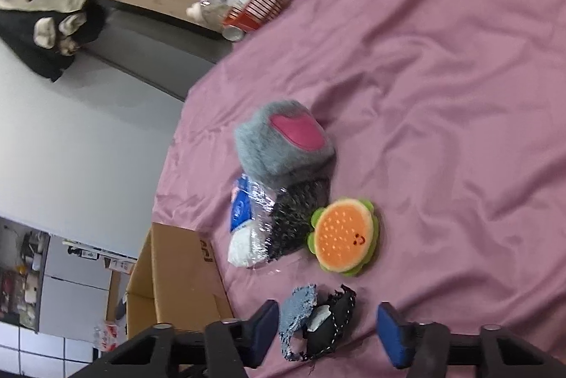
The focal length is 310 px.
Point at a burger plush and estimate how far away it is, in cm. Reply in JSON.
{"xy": [344, 237], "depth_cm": 23.4}
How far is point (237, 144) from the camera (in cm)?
25.9
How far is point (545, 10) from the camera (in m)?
0.17
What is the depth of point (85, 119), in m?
1.12
